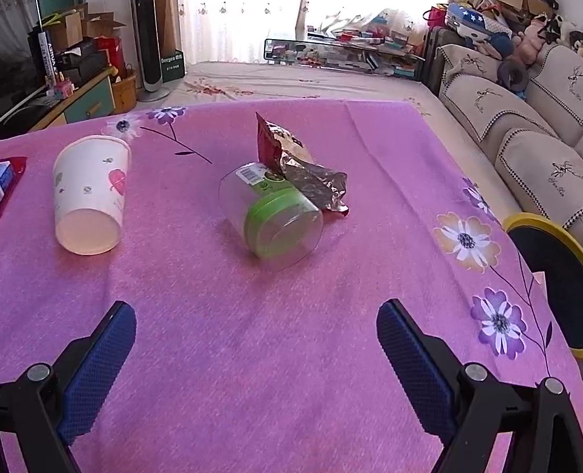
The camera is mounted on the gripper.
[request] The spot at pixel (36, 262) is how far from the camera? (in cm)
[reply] 20.6 cm
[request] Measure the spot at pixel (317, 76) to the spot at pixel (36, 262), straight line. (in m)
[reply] 2.159 m
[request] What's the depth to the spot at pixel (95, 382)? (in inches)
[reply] 2.8 in
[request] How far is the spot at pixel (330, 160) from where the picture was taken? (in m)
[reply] 0.333 m
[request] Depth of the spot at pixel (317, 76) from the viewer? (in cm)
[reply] 200.8 cm
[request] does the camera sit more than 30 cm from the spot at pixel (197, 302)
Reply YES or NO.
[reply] NO
